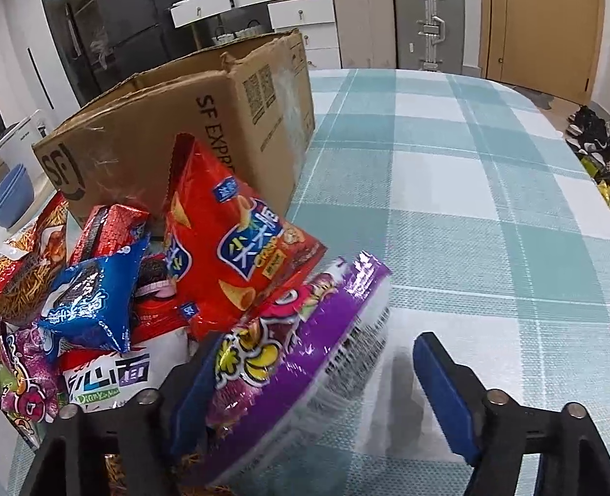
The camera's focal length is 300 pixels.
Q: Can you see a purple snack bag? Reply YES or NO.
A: YES
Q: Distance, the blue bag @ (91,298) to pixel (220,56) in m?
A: Just about 0.265 m.
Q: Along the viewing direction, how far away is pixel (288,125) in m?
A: The camera is 0.214 m from pixel (288,125).
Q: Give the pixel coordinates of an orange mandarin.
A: I'd need a view that shows the orange mandarin, and this one doesn't.
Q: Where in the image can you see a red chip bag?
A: (229,239)
